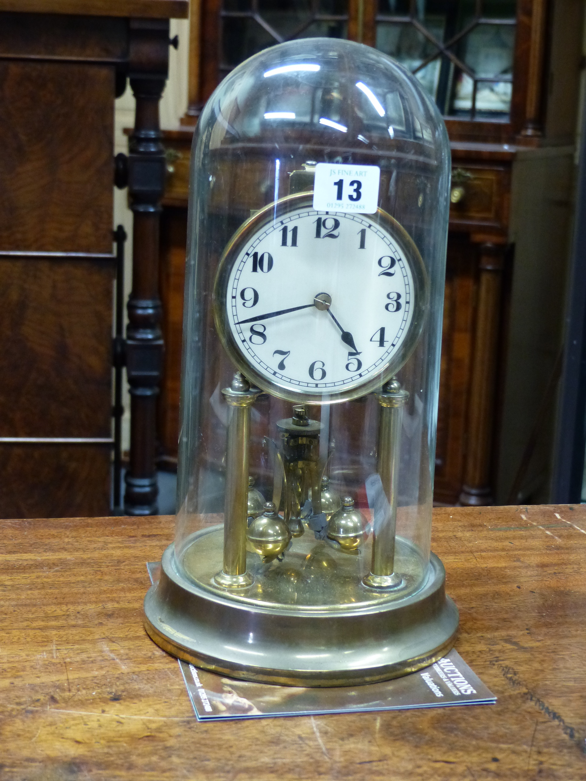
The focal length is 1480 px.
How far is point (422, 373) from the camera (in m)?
0.869
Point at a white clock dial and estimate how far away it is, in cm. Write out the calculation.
Position in the image: (320, 300)
Endpoints: (222, 325), (423, 274)
Apparent size = √((423 − 222)² + (325 − 274)²) = 207 px
True size ≈ 11.1 cm
Depth = focal length × true size / apparent size = 1480 × 11.1 / 207 = 79.4 cm
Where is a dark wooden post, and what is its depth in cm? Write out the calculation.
Position in the image: (144, 261)
Endpoints: (140, 515), (151, 19)
Apparent size = √((151 − 140)² + (515 − 19)²) = 496 px
True size ≈ 51.6 cm
Depth = focal length × true size / apparent size = 1480 × 51.6 / 496 = 154.0 cm
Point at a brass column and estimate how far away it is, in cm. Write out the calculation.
Position in the image: (236, 484)
Endpoints: (233, 587), (239, 372)
Apparent size = √((239 − 233)² + (587 − 372)²) = 215 px
True size ≈ 11.5 cm
Depth = focal length × true size / apparent size = 1480 × 11.5 / 215 = 79.2 cm
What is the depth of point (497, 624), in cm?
83.1
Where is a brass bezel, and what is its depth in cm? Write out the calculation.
Position in the image: (325, 395)
Endpoints: (214, 284), (423, 322)
Apparent size = √((423 − 214)² + (322 − 284)²) = 212 px
True size ≈ 11.4 cm
Depth = focal length × true size / apparent size = 1480 × 11.4 / 212 = 79.6 cm
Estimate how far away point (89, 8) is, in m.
1.429
